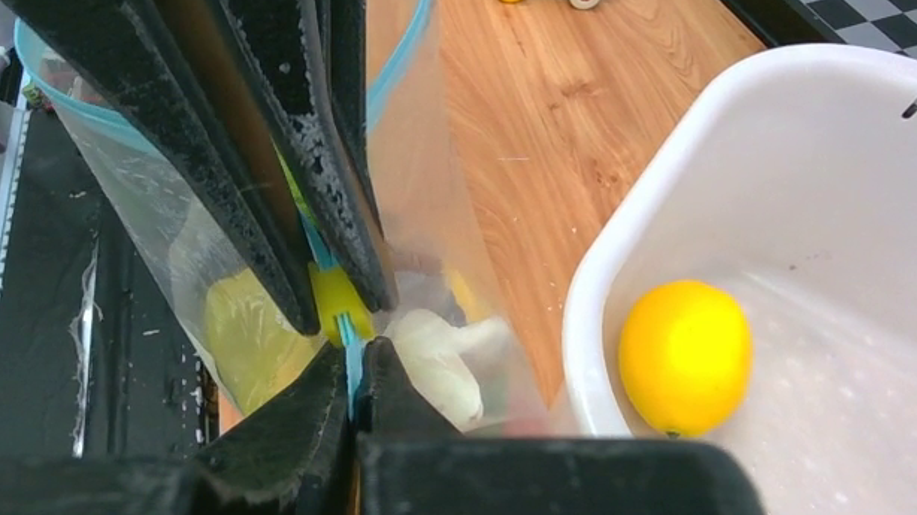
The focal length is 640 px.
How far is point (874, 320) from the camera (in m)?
0.39
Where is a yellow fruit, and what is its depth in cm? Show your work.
Pixel: (686, 329)
Endpoints: (619, 358), (750, 358)
Apparent span = 750 - 619 = 131 px
True span ~ 6.3 cm
Depth = focal length * true span / apparent span = 640 * 6.3 / 131 = 30.8 cm
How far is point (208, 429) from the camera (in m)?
0.35
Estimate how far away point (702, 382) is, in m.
0.31
